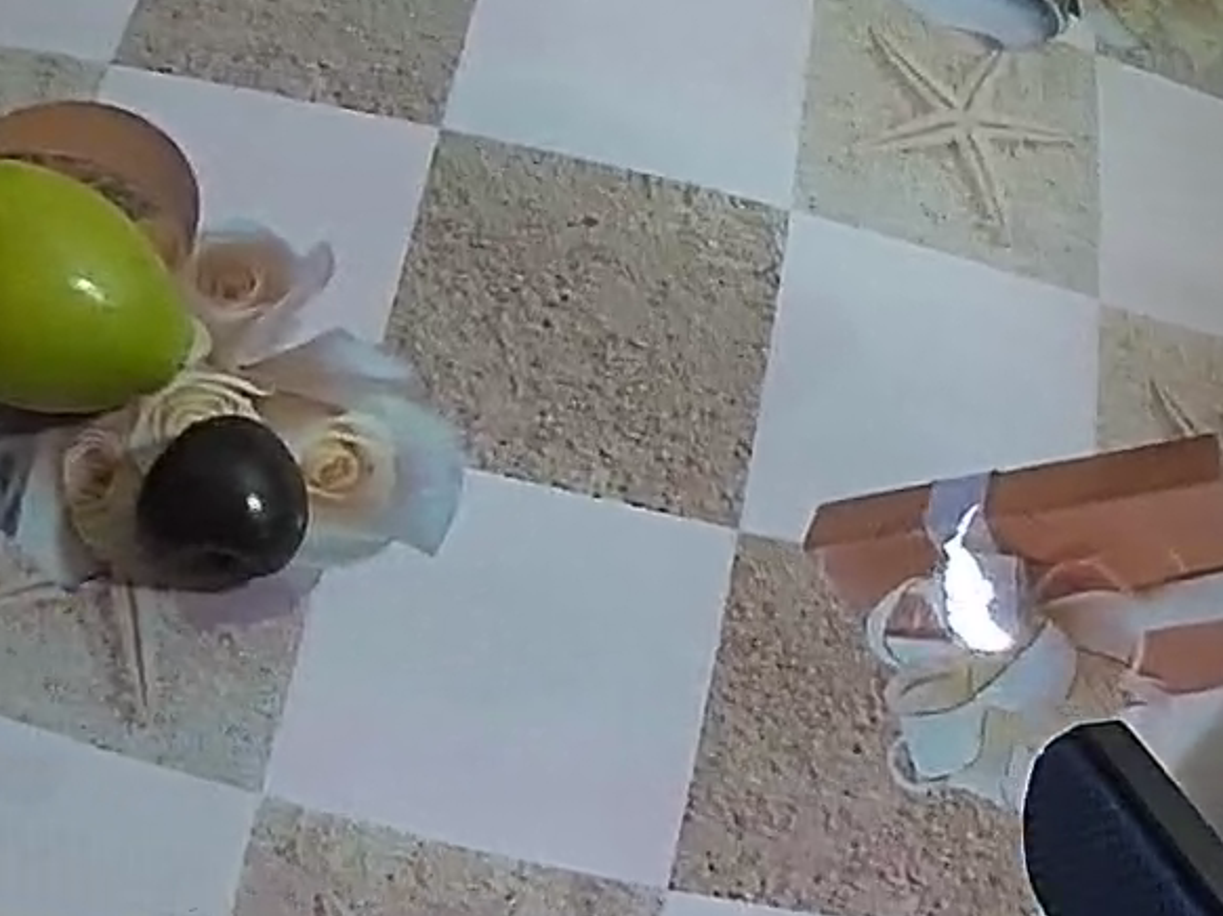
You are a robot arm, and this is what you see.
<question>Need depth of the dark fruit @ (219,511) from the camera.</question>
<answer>19.2 centimeters</answer>
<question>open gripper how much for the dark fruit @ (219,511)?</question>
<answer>2.6 centimeters</answer>
